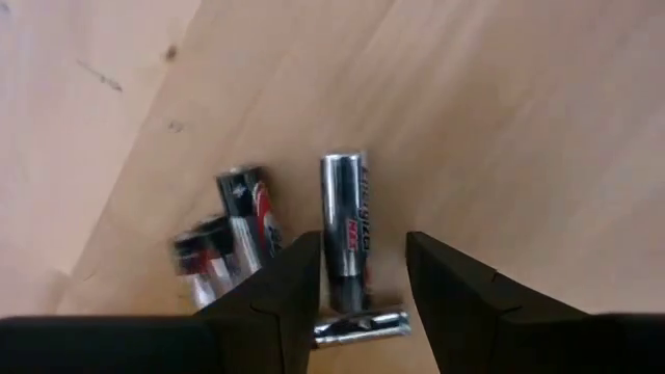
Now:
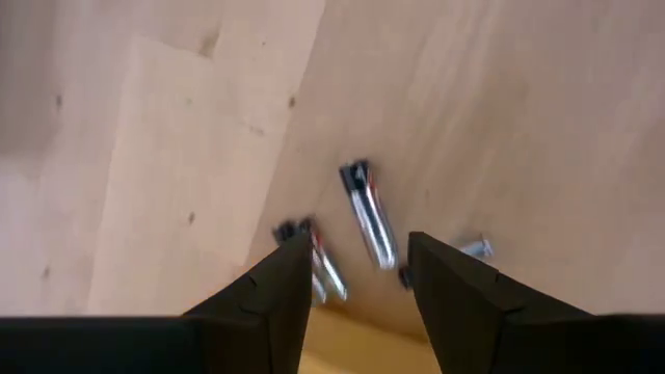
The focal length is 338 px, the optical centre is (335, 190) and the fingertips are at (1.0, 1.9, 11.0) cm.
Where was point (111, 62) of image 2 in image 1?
out of view
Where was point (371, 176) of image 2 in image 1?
[263, 192]
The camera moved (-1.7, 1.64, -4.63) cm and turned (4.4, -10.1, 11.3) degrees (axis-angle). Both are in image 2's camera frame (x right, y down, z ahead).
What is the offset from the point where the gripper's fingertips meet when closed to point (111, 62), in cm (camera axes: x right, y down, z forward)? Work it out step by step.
In image 1: out of view, so can't triangulate
Depth by eye ≈ 17.4 cm
Right of the camera ≈ -11.7 cm
Down from the camera ≈ -6.7 cm
From the fingertips = (right, down, depth) − fingertips = (-11.7, -6.7, 17.4) − (1.0, 1.9, 11.0) = (-12.7, -8.6, 6.4) cm
Between the fingers? no
